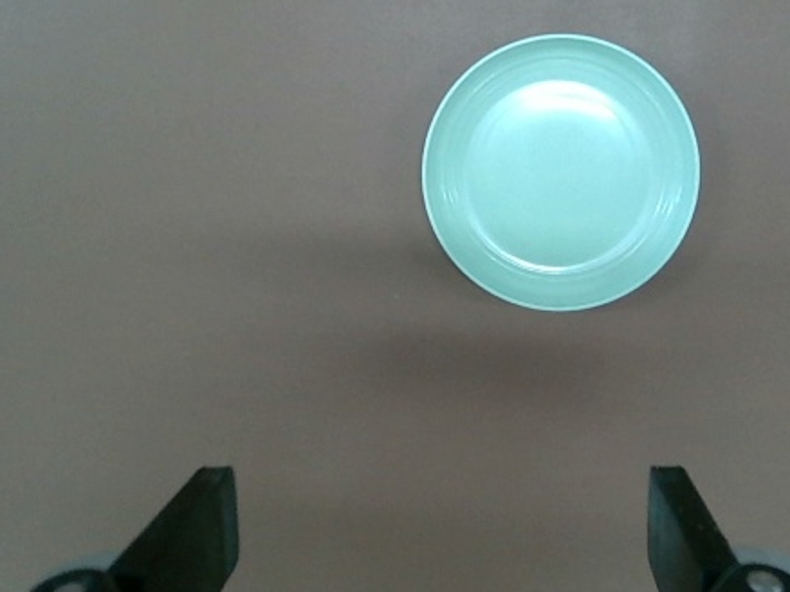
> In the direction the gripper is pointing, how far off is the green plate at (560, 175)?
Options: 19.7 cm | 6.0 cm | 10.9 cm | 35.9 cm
35.9 cm
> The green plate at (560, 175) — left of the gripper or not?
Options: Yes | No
No
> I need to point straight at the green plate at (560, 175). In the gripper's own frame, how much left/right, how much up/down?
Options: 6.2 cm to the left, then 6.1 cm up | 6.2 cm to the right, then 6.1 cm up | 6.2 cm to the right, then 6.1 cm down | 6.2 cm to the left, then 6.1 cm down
6.2 cm to the right, then 6.1 cm up
